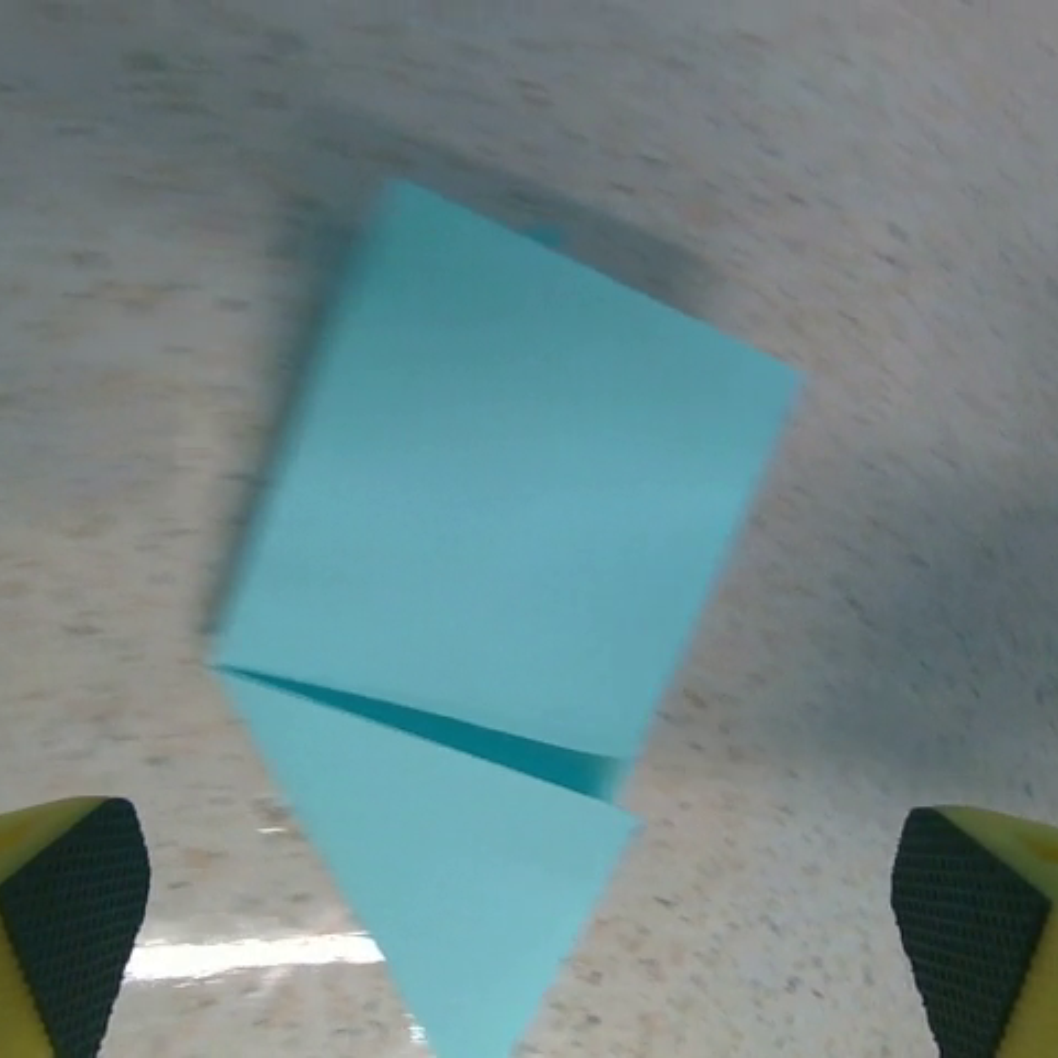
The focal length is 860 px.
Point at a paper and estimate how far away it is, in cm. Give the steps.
Location: (523, 461)
Edge pixels: (354, 906), (593, 275)
Size in pixels = √((593 - 354)² + (906 - 275)²) = 675 px
Physical size ≈ 14.1 cm
Distance from the camera = focal length × physical size / size in pixels = 860 × 14.1 / 675 = 18.0 cm
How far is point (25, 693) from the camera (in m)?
0.159
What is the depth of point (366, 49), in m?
0.173
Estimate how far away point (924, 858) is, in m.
0.089
